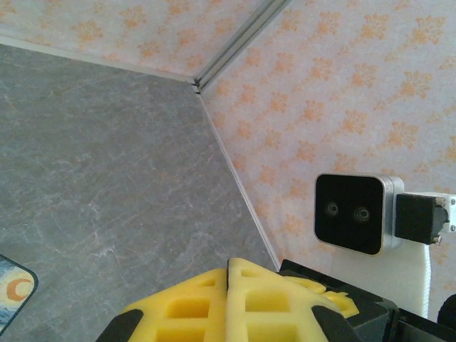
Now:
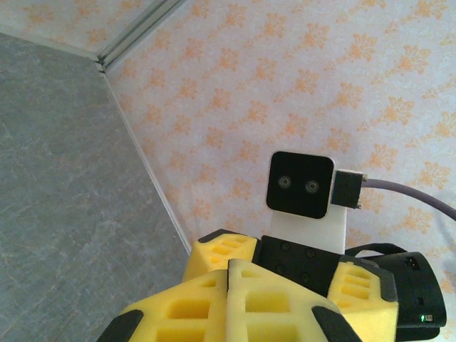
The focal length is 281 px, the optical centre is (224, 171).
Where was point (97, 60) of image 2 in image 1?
[193, 83]
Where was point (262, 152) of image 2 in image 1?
[360, 165]
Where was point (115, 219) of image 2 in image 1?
[207, 231]
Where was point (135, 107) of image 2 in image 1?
[226, 123]
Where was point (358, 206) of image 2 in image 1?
moved
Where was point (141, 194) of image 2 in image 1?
[231, 207]
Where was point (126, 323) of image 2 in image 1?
on the gripper
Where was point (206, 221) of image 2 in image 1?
[297, 239]
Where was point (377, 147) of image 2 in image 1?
out of view
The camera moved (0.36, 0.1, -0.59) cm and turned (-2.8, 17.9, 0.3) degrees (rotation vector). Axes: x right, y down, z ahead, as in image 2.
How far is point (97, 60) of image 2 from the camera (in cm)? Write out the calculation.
Match in image 1: (193, 83)
Lens distortion: small
Corrected for the turn = (193, 83) rotated by (2.8, -17.9, -0.3) degrees = (96, 59)
Shift in x = 96 - 97 = -1 px, too small to triangulate
Depth by eye ≈ 73.4 cm
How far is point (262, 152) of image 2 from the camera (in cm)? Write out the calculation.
Match in image 1: (360, 165)
Lens distortion: small
Corrected for the turn = (360, 165) rotated by (2.8, -17.9, -0.3) degrees = (263, 152)
Shift in x = 263 - 262 = 1 px, too small to triangulate
Depth by eye ≈ 65.4 cm
